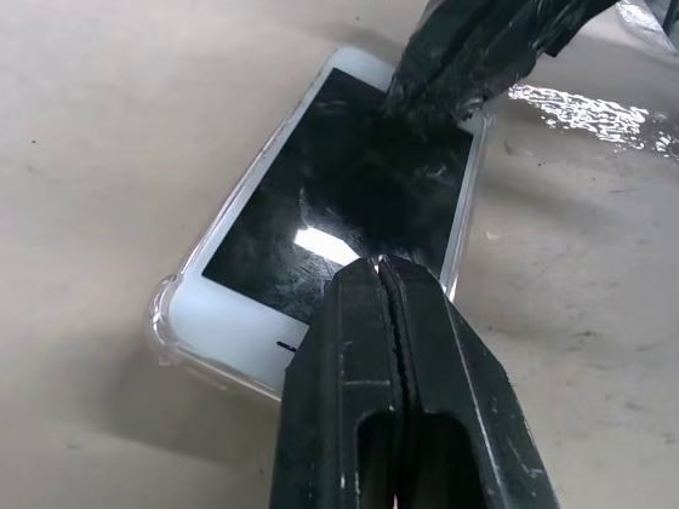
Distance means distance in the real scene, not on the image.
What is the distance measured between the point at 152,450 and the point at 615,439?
0.312 feet

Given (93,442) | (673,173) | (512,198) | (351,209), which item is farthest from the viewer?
(673,173)

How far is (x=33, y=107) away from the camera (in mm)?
141

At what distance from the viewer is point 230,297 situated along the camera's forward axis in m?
0.102

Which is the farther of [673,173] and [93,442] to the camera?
[673,173]

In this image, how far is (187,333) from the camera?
0.097 meters

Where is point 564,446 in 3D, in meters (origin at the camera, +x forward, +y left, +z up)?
(0.099, -0.047, -0.040)

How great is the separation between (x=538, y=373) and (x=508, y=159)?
0.076 metres

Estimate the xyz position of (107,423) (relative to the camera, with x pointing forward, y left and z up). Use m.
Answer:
(0.089, 0.044, -0.032)

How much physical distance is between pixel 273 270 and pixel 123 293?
3.4 centimetres

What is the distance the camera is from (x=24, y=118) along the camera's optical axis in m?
0.137

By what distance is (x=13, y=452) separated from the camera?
0.273 ft

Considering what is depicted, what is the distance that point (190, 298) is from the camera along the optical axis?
4.00 inches

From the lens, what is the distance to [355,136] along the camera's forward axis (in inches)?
5.56

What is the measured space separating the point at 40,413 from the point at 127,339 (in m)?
0.020

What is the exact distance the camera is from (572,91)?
0.196 meters

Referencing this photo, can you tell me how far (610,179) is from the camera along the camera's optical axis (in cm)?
16.1

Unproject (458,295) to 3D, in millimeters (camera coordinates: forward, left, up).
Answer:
(119, -30, -10)

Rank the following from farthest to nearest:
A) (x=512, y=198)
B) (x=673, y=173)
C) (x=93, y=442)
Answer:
(x=673, y=173)
(x=512, y=198)
(x=93, y=442)

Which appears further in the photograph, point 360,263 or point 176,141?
point 176,141

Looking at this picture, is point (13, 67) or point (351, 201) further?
point (13, 67)

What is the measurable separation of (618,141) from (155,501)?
0.615 ft

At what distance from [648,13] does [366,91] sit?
0.206 meters
